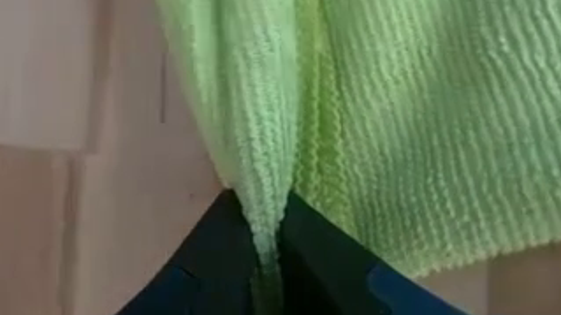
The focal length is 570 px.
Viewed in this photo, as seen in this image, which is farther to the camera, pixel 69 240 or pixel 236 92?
pixel 69 240

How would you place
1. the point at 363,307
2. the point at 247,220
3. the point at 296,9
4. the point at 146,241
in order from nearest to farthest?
the point at 363,307, the point at 247,220, the point at 296,9, the point at 146,241

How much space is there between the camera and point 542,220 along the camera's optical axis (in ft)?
0.341

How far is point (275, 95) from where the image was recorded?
105 mm

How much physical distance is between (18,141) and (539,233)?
0.409ft

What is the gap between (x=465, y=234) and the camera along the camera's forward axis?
0.346ft

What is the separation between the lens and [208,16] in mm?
109

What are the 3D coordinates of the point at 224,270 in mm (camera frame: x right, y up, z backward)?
(-7, -14, -74)

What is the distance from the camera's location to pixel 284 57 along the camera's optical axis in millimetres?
108

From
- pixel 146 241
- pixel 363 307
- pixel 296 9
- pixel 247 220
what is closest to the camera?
pixel 363 307

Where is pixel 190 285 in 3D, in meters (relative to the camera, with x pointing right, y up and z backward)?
(-0.011, -0.015, -0.069)

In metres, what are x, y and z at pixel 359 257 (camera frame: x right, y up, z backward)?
(0.010, -0.013, -0.080)

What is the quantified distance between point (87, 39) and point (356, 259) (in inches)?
3.92

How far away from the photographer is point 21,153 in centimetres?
14.8

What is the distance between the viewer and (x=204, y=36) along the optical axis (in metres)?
0.108

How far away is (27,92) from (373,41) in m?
0.096

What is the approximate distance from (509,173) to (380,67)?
0.093ft

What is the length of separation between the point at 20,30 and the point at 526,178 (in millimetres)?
131

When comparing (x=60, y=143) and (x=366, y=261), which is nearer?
(x=366, y=261)

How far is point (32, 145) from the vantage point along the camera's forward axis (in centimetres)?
14.7

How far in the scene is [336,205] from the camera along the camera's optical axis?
0.108 m

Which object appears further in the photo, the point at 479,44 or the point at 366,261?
the point at 479,44

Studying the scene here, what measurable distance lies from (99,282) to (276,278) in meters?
0.066
